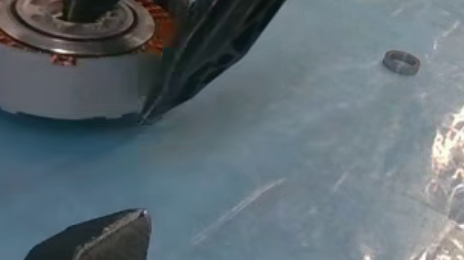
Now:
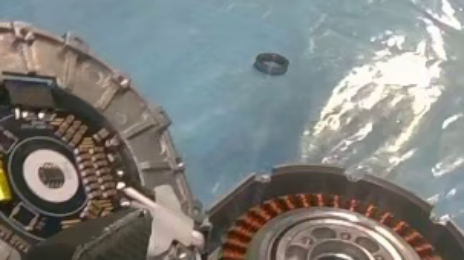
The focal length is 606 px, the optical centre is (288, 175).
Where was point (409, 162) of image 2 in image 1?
out of view
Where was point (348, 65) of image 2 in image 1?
out of view
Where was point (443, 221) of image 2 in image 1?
out of view
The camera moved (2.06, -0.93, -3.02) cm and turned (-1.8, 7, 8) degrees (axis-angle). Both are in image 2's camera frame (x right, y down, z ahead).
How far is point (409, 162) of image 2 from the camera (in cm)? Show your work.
Match in image 1: out of view, so can't triangulate
Estimated depth ~ 29.6 cm
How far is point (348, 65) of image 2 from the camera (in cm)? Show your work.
Match in image 1: out of view, so can't triangulate
Estimated depth ~ 37.2 cm
